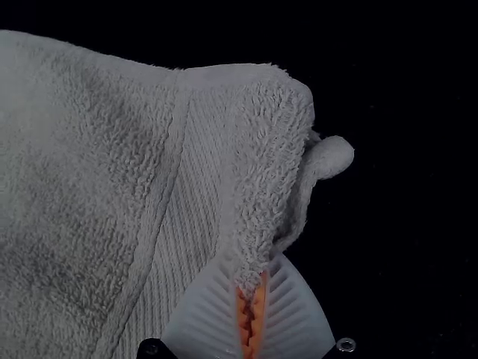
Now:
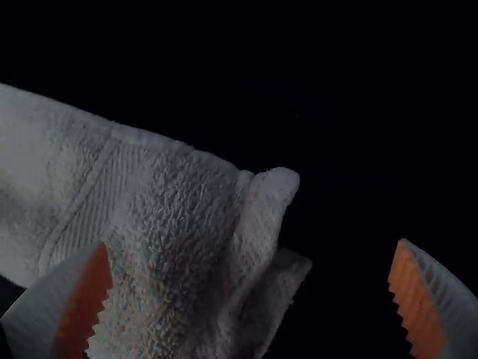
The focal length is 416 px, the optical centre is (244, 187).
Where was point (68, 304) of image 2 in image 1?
on the gripper
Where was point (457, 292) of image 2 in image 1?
on the gripper
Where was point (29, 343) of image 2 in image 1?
on the gripper
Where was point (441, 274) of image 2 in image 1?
on the gripper
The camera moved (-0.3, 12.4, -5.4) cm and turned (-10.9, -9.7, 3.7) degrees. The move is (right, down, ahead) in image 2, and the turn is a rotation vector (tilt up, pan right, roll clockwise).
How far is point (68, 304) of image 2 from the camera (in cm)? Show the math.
Same point in image 1: it moves with the camera, so can't triangulate
Estimated depth ~ 8.6 cm
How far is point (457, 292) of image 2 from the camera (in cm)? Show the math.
Same point in image 1: it moves with the camera, so can't triangulate
Estimated depth ~ 8.7 cm
